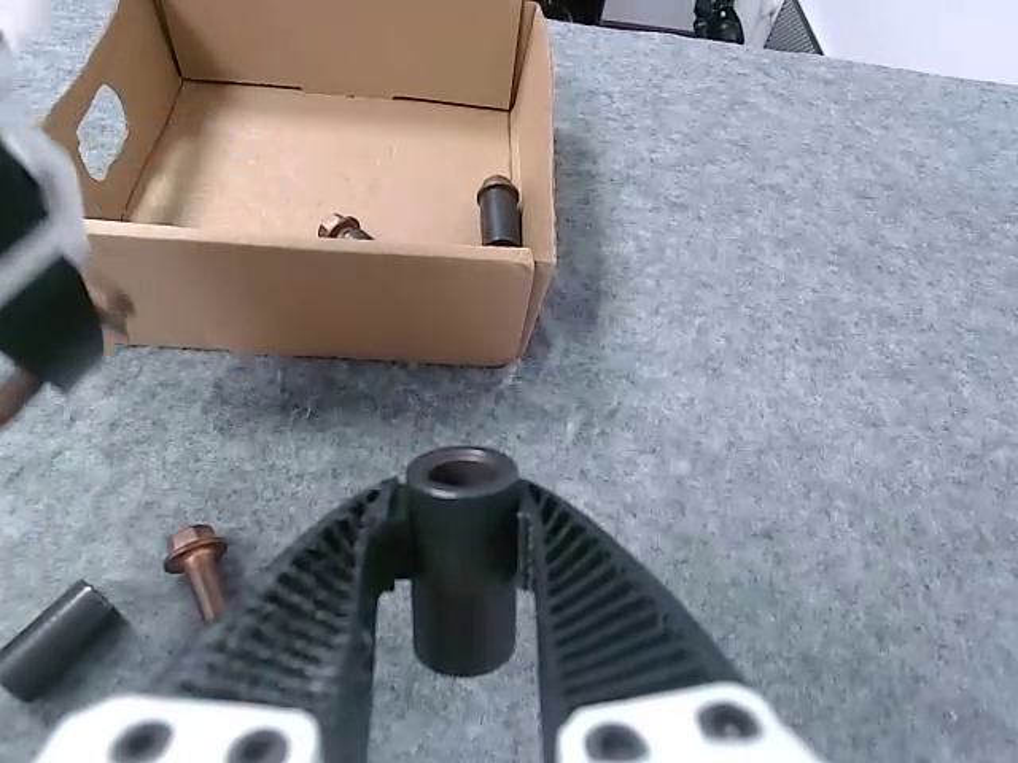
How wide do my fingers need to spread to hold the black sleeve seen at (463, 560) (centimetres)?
1.8 cm
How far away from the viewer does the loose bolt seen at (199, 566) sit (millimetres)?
232 mm
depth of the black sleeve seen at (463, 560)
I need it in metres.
0.123 m
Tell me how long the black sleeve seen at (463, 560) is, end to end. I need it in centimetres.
4.3 cm
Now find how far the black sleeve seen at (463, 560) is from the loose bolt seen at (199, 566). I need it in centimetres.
14.5 cm
